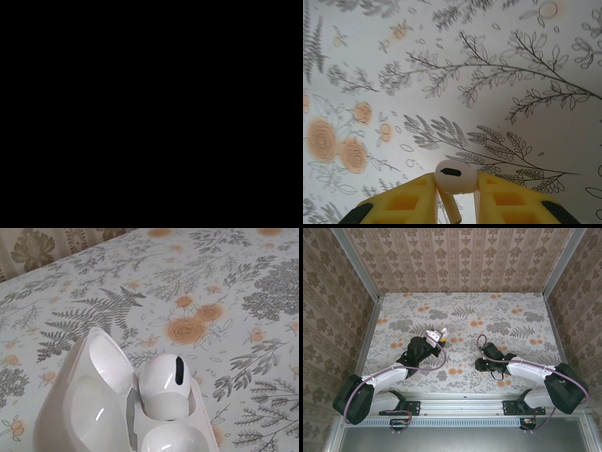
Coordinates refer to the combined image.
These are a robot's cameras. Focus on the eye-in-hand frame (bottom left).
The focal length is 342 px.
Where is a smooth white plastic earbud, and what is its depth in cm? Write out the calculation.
Position in the image: (166, 385)
Endpoints: (139, 385), (190, 388)
Apparent size = √((190 − 139)² + (388 − 385)²) = 51 px
Real size ≈ 1.4 cm
Depth = focal length × real size / apparent size = 342 × 1.4 / 51 = 9.4 cm
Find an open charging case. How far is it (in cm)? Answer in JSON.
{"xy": [150, 445], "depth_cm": 7.7}
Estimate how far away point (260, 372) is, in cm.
33.0
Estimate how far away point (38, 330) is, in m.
0.404
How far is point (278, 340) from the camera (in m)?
0.361
